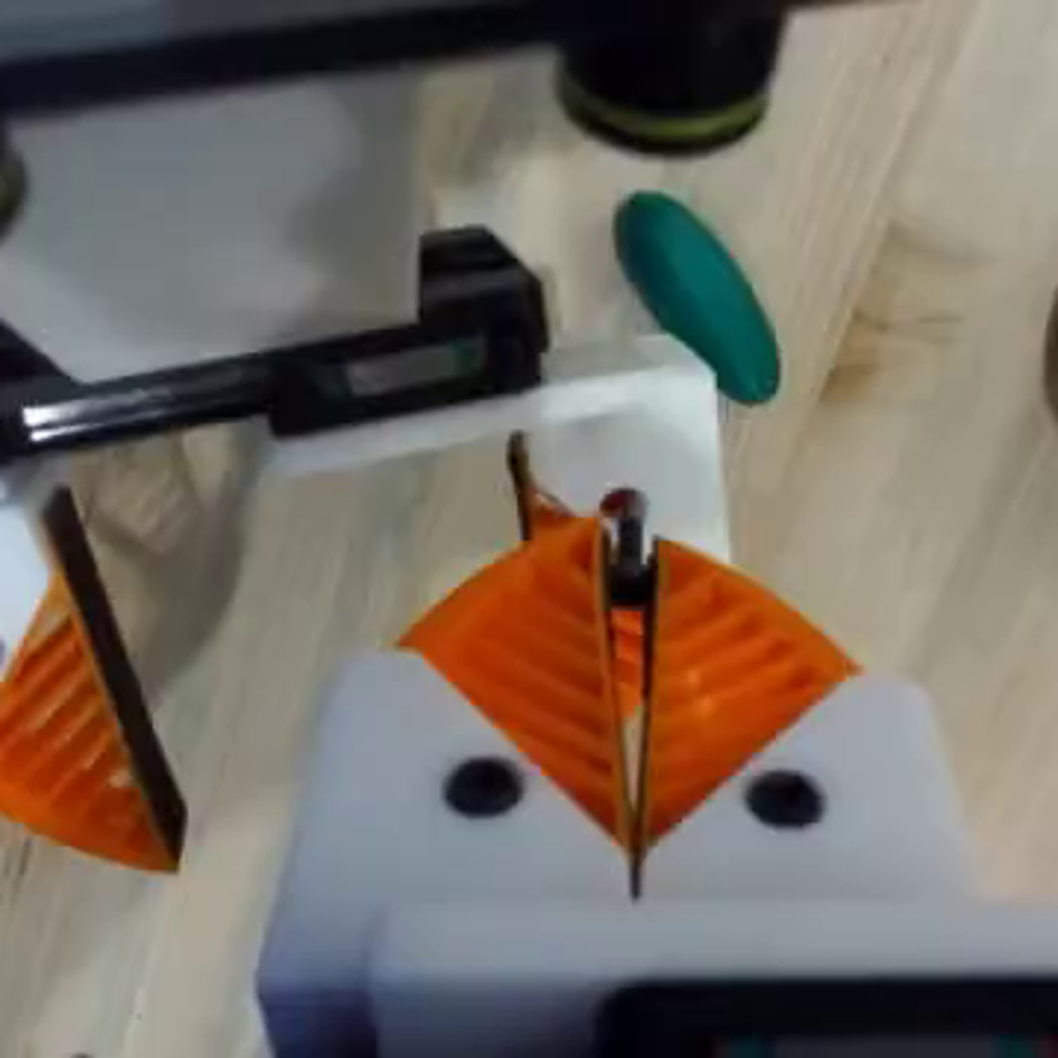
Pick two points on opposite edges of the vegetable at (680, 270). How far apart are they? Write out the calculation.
Physical size ≈ 8.8 cm
Endpoints: (626, 198), (774, 395)
Apparent size = √((774 - 626)² + (395 - 198)²) = 246 px
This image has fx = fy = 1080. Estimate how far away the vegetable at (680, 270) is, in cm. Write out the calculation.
Depth = focal length × physical size / apparent size = 1080 × 8.8 / 246 = 38.6 cm
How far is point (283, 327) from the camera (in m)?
0.17
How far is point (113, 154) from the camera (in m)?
0.11
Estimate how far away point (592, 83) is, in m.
0.09
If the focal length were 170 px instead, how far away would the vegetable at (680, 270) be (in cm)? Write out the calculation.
Depth = focal length × physical size / apparent size = 170 × 8.8 / 246 = 6.1 cm
